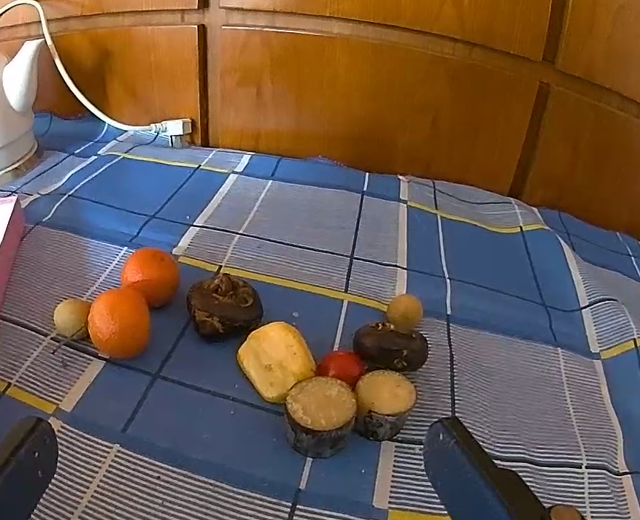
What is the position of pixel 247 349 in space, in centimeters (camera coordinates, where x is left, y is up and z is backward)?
(4.1, -5.1, -25.0)

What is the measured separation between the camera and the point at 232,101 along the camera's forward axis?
50.7 centimetres

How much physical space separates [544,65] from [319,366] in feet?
1.382

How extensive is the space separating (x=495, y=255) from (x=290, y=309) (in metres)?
0.212

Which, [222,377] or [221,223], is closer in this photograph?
[222,377]

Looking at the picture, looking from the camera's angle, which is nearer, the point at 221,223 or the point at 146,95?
the point at 221,223

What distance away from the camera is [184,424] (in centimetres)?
21.7

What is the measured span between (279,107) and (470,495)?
484 mm

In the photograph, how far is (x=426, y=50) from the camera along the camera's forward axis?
17.52 inches

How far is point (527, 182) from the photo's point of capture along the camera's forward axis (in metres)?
0.509

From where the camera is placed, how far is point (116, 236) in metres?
0.339

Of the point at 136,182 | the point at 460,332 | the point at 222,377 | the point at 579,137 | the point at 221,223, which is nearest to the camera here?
the point at 222,377

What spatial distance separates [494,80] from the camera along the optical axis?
0.450 m

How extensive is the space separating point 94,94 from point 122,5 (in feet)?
0.431

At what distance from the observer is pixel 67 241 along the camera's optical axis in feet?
1.062

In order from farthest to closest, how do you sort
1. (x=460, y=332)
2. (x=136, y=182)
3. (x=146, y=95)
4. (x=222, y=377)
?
(x=146, y=95), (x=136, y=182), (x=460, y=332), (x=222, y=377)

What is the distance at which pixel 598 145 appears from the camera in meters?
0.463

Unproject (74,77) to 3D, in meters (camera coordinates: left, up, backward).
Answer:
(0.316, 0.252, -0.499)

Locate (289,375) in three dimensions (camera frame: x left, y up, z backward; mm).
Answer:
(16, -62, -235)

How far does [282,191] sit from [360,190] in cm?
8.0

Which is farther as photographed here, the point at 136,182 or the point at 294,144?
the point at 294,144

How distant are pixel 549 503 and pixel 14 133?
1.858 feet

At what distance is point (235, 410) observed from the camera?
231 mm
